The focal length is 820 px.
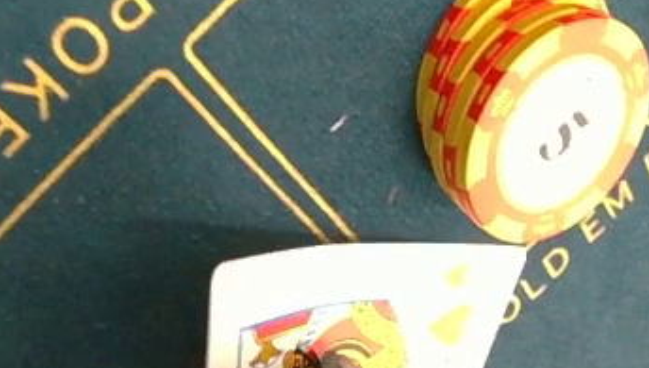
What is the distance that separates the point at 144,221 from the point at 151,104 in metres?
0.019

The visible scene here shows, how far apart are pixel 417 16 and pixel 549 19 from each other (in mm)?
20

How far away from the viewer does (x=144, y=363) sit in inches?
5.40

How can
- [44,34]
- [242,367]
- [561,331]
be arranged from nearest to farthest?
[44,34], [242,367], [561,331]

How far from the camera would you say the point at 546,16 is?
0.134m

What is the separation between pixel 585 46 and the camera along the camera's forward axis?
13.5 centimetres

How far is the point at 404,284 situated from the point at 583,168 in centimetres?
3.7

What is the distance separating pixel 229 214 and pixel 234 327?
19 millimetres

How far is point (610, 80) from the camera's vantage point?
142 mm

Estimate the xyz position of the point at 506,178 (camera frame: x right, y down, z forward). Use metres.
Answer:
(0.030, -0.001, 0.139)

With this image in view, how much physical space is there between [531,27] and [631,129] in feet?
0.104

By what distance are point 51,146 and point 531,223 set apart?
0.082m

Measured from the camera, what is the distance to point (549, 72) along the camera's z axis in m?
0.134

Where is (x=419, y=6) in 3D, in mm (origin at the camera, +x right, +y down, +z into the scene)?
(15, -28, 137)

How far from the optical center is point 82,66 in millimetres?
112

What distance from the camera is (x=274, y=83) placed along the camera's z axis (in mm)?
128

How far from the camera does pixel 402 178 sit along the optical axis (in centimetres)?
15.0

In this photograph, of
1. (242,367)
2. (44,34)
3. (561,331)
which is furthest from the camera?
(561,331)

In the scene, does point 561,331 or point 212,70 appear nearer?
point 212,70

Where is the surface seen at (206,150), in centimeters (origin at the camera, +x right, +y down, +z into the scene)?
(-1.8, -0.5, 12.7)

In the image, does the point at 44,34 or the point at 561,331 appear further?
the point at 561,331

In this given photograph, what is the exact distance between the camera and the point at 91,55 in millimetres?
112
